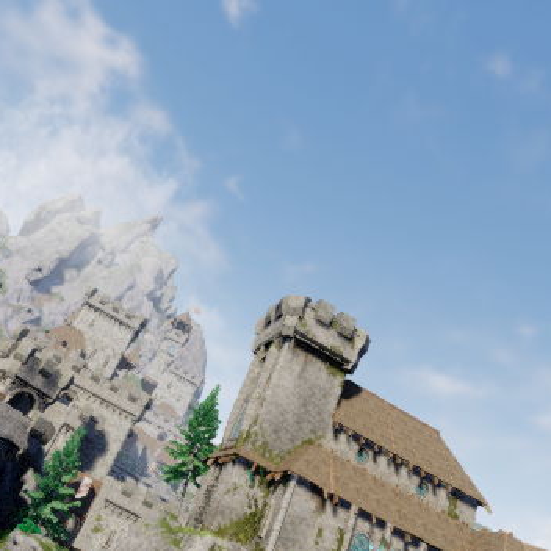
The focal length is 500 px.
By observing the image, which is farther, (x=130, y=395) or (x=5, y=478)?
(x=130, y=395)

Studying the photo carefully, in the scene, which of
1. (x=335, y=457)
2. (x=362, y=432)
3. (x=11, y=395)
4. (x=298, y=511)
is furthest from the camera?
(x=11, y=395)

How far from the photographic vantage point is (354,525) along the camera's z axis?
34.7 metres

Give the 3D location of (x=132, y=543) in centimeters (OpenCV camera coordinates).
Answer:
(-1159, 2183, 3723)

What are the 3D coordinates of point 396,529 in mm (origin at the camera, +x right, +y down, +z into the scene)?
(8426, 18387, 36057)

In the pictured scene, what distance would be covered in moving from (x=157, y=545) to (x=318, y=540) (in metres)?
12.0

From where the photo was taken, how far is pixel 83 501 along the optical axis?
59.9 meters

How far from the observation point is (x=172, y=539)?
3532 centimetres

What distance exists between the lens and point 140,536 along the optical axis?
37915 millimetres

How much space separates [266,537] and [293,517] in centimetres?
224

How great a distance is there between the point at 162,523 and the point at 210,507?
7160 mm

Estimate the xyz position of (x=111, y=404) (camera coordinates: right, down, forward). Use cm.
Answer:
(-2318, 1839, 6629)

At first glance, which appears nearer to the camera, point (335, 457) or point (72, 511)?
point (335, 457)

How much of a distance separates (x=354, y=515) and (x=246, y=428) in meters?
9.73

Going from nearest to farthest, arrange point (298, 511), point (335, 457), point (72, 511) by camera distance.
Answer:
point (298, 511) < point (335, 457) < point (72, 511)

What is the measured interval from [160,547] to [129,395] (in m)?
35.8

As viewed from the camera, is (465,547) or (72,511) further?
(72,511)

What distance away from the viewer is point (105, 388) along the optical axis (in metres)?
66.7

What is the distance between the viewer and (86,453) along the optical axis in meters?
62.5

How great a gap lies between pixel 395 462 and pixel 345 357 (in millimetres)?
9370

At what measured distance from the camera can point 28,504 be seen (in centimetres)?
3687

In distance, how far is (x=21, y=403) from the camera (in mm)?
48355

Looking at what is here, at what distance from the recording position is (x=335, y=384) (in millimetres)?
42030
